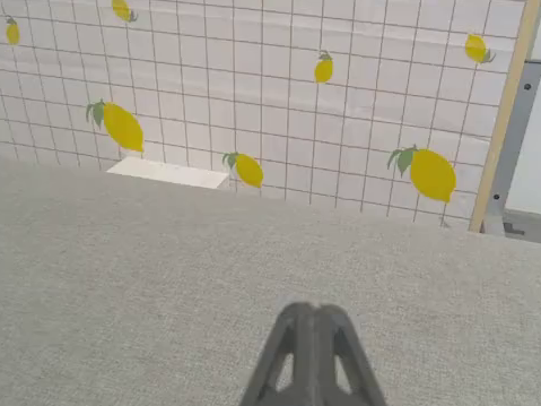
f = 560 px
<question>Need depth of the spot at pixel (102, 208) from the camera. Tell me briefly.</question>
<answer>I'd estimate 48.1 cm.</answer>
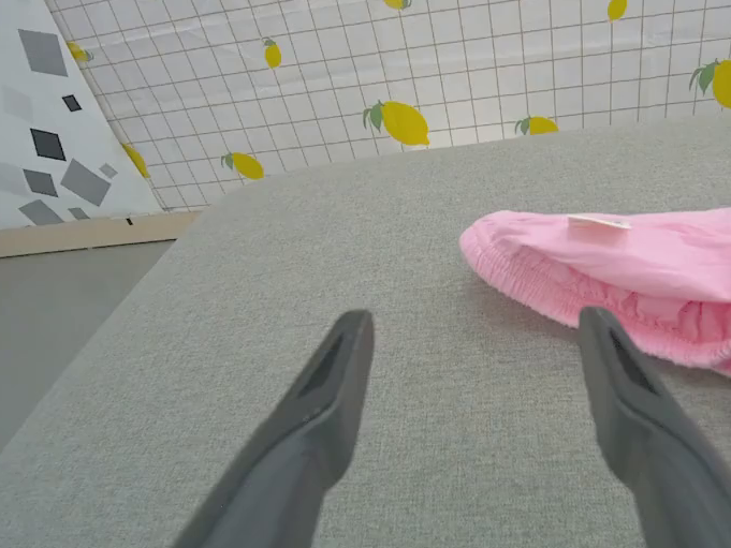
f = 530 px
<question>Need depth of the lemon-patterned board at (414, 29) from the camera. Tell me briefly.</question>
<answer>I'd estimate 89.6 cm.</answer>
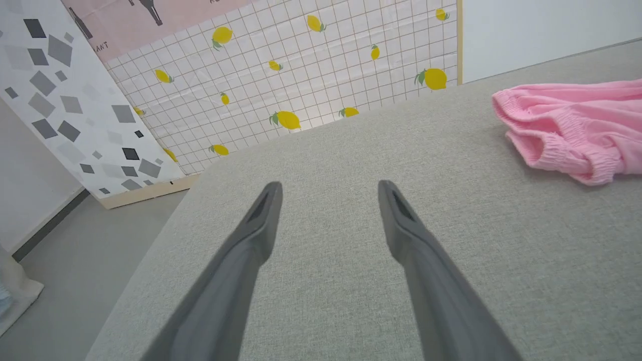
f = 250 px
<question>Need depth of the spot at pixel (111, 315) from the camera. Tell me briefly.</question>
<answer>I'd estimate 28.1 cm.</answer>
